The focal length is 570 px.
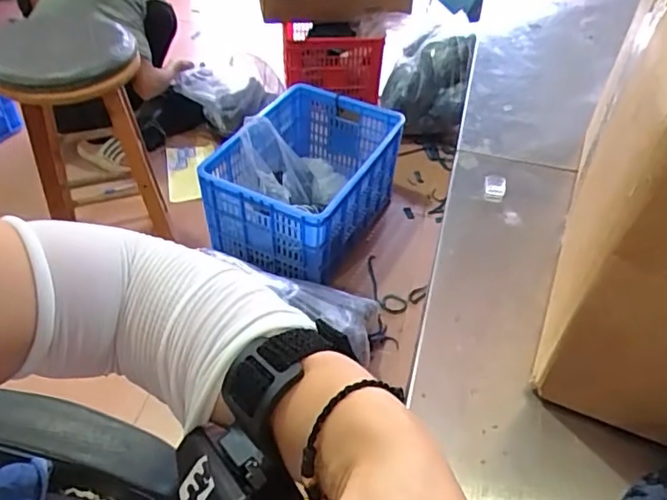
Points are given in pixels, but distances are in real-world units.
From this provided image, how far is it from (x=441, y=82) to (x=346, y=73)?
15.59 inches

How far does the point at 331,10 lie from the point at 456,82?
1.819 feet

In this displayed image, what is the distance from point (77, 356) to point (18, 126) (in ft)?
6.720

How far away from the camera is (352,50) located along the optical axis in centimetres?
202.7

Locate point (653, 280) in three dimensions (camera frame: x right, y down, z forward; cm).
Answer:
(15.0, 1.4, 26.9)

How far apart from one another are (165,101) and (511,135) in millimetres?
1662

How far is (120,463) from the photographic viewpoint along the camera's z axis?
530mm

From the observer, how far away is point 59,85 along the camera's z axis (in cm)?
111.3

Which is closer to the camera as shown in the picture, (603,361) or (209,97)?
(603,361)

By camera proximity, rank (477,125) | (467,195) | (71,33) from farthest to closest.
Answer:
(71,33) → (477,125) → (467,195)

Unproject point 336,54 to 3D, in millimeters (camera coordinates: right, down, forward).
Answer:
(9, -701, 2059)

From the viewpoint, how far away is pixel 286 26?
2012 millimetres

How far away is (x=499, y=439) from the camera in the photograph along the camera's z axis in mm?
348

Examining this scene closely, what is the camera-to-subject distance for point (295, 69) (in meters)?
2.069

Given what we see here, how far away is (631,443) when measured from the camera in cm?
34.9

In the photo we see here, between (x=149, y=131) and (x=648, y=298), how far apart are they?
1944 millimetres

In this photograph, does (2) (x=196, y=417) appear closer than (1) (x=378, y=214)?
Yes

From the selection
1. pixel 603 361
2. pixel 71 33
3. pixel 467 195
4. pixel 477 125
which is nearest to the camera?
pixel 603 361

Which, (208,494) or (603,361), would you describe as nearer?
(208,494)

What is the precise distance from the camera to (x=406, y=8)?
83.10 inches

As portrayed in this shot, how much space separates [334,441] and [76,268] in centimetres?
17.1

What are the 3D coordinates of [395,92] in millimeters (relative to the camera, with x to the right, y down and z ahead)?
(209, -529, 1927)

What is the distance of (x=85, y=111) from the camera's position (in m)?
1.747
